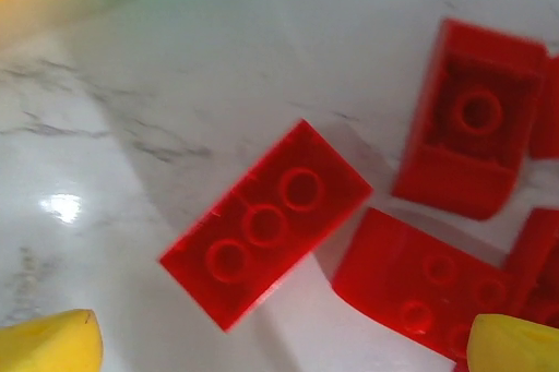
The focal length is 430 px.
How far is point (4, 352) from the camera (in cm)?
7.1
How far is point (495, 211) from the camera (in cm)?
13.2
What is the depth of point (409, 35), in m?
0.153
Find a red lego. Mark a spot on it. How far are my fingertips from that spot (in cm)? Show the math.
Where the fingertips would meet: pixel (285, 336), depth ≈ 9.3 cm
Red lego: pixel (300, 191), depth ≈ 13.3 cm
Forward = object depth - fingertip depth = 13.3 - 9.3 = 4.0 cm
Right of the fingertips ≈ 0.5 cm
Down from the fingertips ≈ -3.0 cm
Distance = √(forward² + right² + down²) = √(4.0² + 0.5² + (-3.0)²) = 5.0 cm
